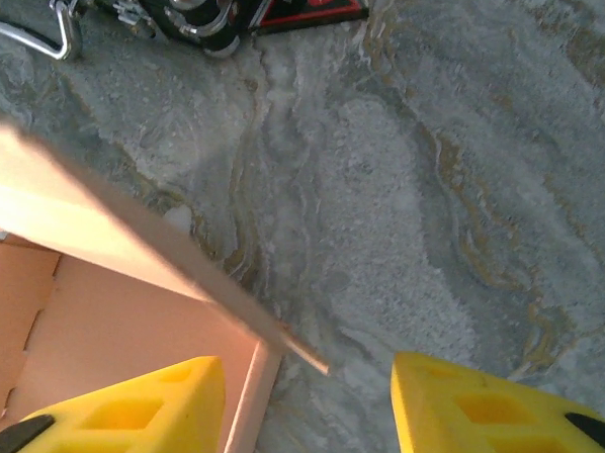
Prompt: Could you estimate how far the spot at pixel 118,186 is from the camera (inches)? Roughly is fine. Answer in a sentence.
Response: The spot at pixel 118,186 is at a depth of 9 in.

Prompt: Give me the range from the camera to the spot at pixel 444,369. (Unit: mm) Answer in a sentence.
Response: The spot at pixel 444,369 has a depth from the camera of 80 mm.

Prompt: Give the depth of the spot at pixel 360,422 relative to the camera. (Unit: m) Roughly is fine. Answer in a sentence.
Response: Along the camera's viewing axis, the spot at pixel 360,422 is 0.19 m out.

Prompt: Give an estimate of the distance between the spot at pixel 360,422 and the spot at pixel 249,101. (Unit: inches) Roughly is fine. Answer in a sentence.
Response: The spot at pixel 360,422 and the spot at pixel 249,101 are 7 in apart.

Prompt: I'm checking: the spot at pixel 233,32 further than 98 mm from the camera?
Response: yes

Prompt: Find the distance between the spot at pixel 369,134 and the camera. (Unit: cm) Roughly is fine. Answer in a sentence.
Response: From the viewpoint of this photo, the spot at pixel 369,134 is 22 cm away.

